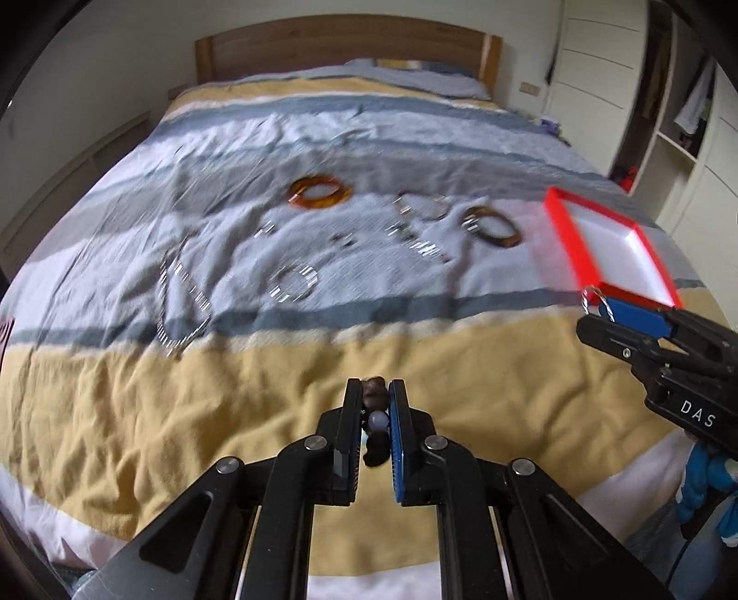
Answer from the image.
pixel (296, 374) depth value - 19 cm
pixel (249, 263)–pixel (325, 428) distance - 22 cm
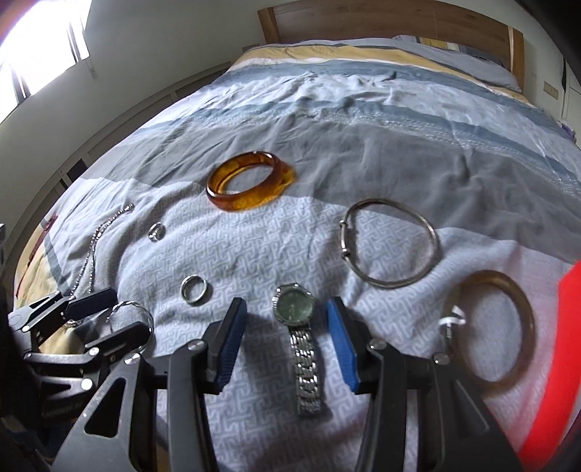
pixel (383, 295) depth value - 11 cm
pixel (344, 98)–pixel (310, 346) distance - 37 cm
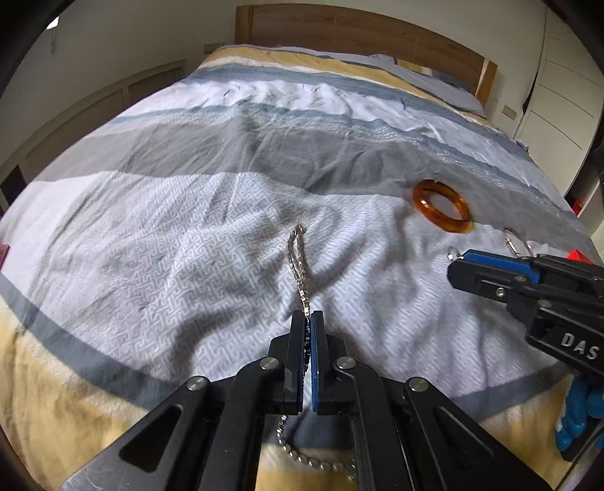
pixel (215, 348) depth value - 11 cm
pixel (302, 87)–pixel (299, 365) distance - 68 cm
